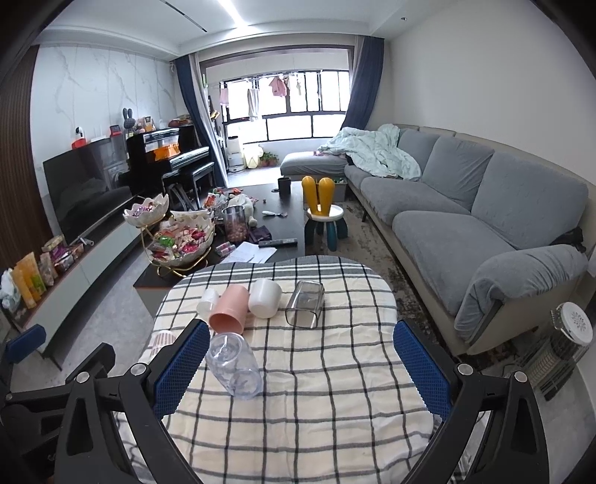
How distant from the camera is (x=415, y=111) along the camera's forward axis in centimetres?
210.6

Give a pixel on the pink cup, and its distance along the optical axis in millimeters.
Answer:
[229,315], 408 millimeters

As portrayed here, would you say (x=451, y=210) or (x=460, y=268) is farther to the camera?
(x=451, y=210)

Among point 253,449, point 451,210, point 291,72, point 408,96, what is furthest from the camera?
point 291,72

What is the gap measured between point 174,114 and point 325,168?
2.543m

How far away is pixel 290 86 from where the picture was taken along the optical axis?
3.343m

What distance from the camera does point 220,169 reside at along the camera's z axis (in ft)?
10.116

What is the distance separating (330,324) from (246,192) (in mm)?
1359

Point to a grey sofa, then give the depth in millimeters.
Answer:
[484, 223], 1008 millimeters

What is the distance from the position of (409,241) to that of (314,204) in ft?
2.290

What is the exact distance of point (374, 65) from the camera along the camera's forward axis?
2.291 metres

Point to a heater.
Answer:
[559,350]

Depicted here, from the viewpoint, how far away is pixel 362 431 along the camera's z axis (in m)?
0.266

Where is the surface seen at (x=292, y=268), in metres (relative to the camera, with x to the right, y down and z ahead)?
(-0.024, 0.034, 0.629)

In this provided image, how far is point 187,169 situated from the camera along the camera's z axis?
96.23 inches

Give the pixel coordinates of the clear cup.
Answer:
(235, 367)

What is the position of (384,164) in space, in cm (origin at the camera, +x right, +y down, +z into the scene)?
(76.6, -85.2, 191.0)

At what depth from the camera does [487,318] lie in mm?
483

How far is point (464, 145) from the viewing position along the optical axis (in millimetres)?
1226

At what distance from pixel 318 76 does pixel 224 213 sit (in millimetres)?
4154

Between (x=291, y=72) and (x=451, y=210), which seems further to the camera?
(x=291, y=72)
